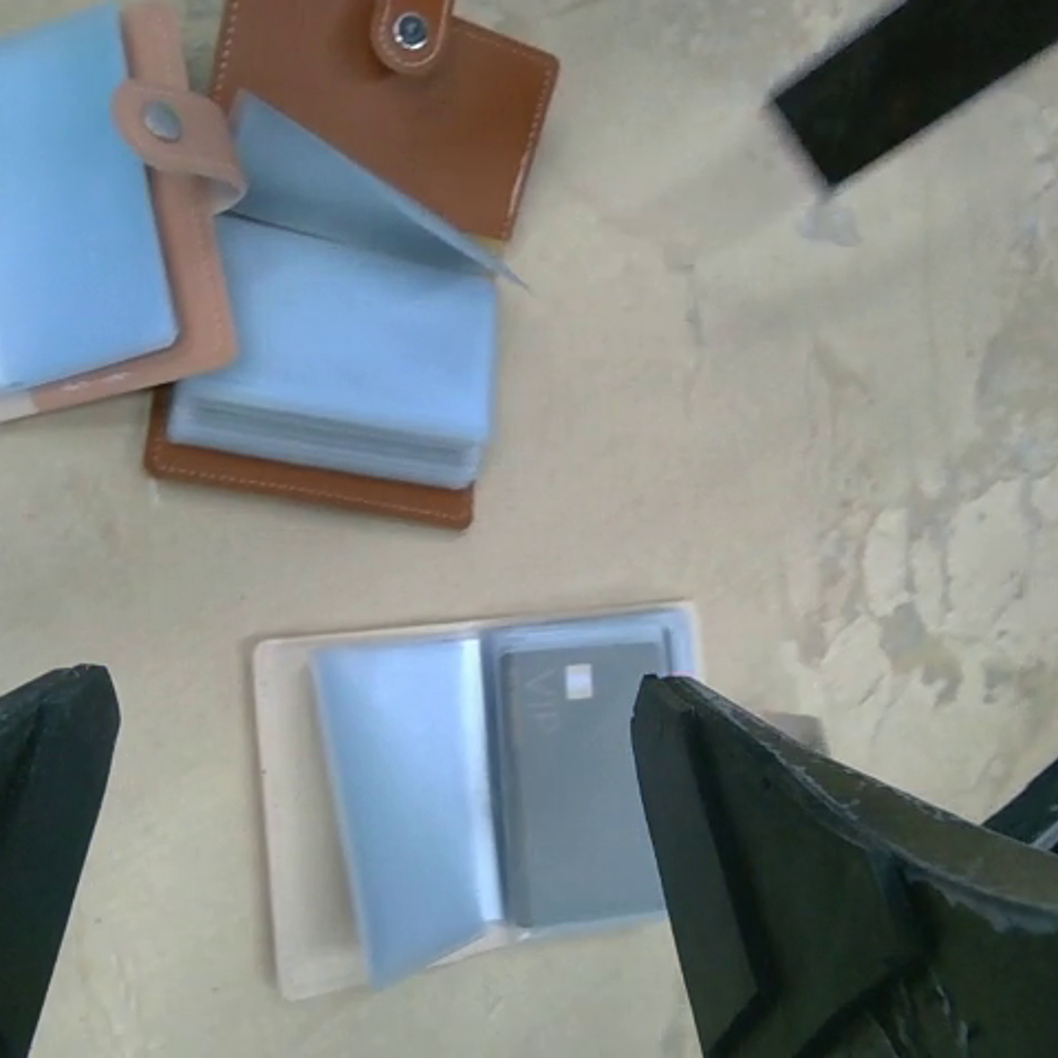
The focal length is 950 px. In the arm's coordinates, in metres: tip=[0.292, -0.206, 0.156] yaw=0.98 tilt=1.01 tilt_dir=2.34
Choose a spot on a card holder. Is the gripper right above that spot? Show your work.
Card holder: pixel (457, 832)
Spot straight below the gripper: (236, 676)
Gap right in the image ≈ 0.068 m
Gap up in the image ≈ -0.047 m
Image right, in the arm's axes = (cos(yaw), sin(yaw)) = (cos(0.98), sin(0.98)) = (0.557, 0.830)
Image up, in the arm's axes = (-sin(yaw), cos(yaw)) = (-0.830, 0.557)
Move = gap right × image right + gap up × image up = 0.068 × (0.557, 0.830) + (-0.047) × (-0.830, 0.557) = (0.077, 0.030) m
Goal = tip + move = (0.292, -0.206) + (0.077, 0.030) = (0.369, -0.176) m
Distance to move = √(0.077² + 0.030²) = 0.083 m
Lined up (within 0.02 m)? 0.083 ≥ 0.02, so no
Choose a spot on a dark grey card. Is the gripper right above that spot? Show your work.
Dark grey card: pixel (580, 854)
Spot straight below the gripper: (236, 676)
Gap right in the image ≈ 0.107 m
Gap up in the image ≈ -0.054 m
Image right, in the arm's axes = (cos(yaw), sin(yaw)) = (cos(0.98), sin(0.98)) = (0.557, 0.830)
Image up, in the arm's axes = (-sin(yaw), cos(yaw)) = (-0.830, 0.557)
Move = gap right × image right + gap up × image up = 0.107 × (0.557, 0.830) + (-0.054) × (-0.830, 0.557) = (0.104, 0.059) m
Goal = tip + move = (0.292, -0.206) + (0.104, 0.059) = (0.396, -0.147) m
Distance to move = √(0.104² + 0.059²) = 0.120 m
Lined up (within 0.02 m)? 0.120 ≥ 0.02, so no
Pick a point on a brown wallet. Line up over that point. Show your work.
Brown wallet: pixel (397, 78)
Spot straight below the gripper: (236, 676)
Gap right in the image ≈ 0.036 m
Gap up in the image ≈ 0.177 m
Image right, in the arm's axes = (cos(yaw), sin(yaw)) = (cos(0.98), sin(0.98)) = (0.557, 0.830)
Image up, in the arm's axes = (-sin(yaw), cos(yaw)) = (-0.830, 0.557)
Move = gap right × image right + gap up × image up = 0.036 × (0.557, 0.830) + 0.177 × (-0.830, 0.557) = (-0.127, 0.128) m
Goal = tip + move = (0.292, -0.206) + (-0.127, 0.128) = (0.165, -0.078) m
Distance to move = √((-0.127)² + 0.128²) = 0.180 m
Already lined up (within 0.02 m)? 0.180 ≥ 0.02, so no
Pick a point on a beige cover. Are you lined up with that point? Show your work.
Beige cover: pixel (307, 880)
Spot straight below the gripper: (236, 676)
Gap right in the image ≈ 0.023 m
Gap up in the image ≈ -0.061 m
Image right, in the arm's axes = (cos(yaw), sin(yaw)) = (cos(0.98), sin(0.98)) = (0.557, 0.830)
Image up, in the arm's axes = (-sin(yaw), cos(yaw)) = (-0.830, 0.557)
Move = gap right × image right + gap up × image up = 0.023 × (0.557, 0.830) + (-0.061) × (-0.830, 0.557) = (0.063, -0.015) m
Goal = tip + move = (0.292, -0.206) + (0.063, -0.015) = (0.355, -0.221) m
Distance to move = √(0.063² + (-0.015)²) = 0.065 m
Lined up (within 0.02 m)? 0.065 ≥ 0.02, so no
